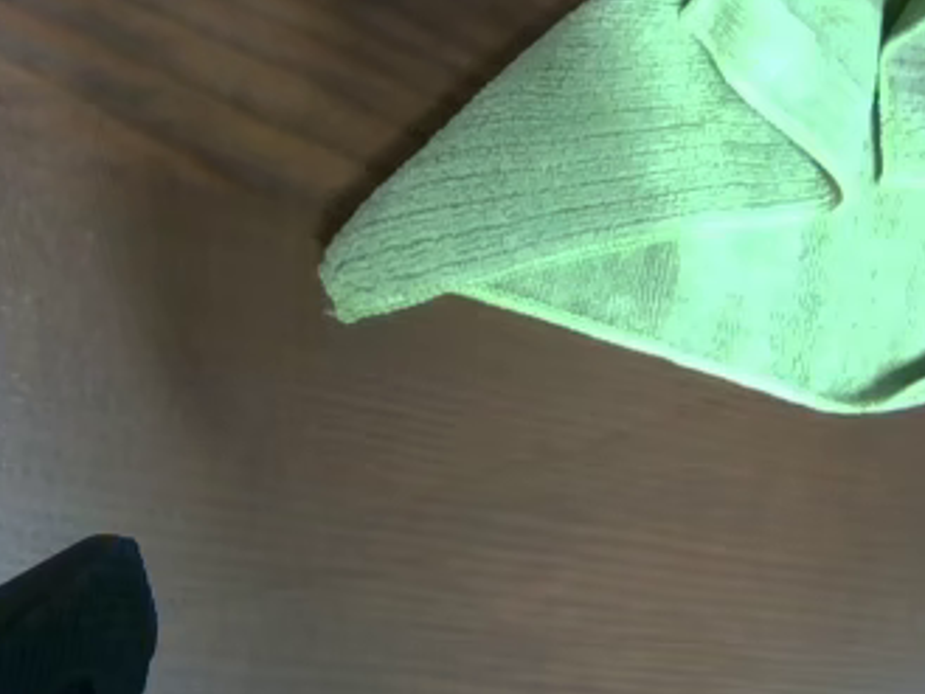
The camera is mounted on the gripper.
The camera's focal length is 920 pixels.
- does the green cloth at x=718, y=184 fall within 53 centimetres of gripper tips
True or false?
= True.
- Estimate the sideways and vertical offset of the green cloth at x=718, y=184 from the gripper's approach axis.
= Right: 5.6 centimetres; down: 4.3 centimetres.
